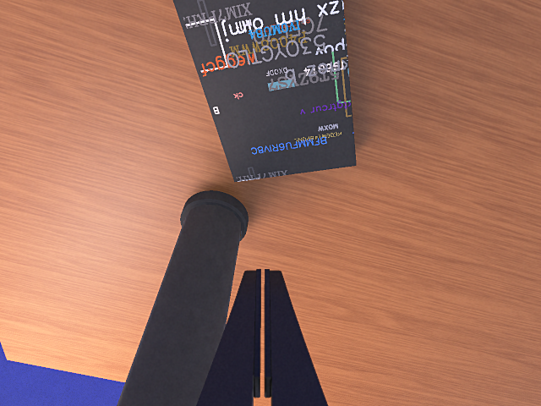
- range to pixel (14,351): 80.8 cm
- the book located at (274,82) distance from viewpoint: 35.9 cm
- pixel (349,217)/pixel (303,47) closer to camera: pixel (303,47)
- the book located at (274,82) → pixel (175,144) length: 15.0 cm
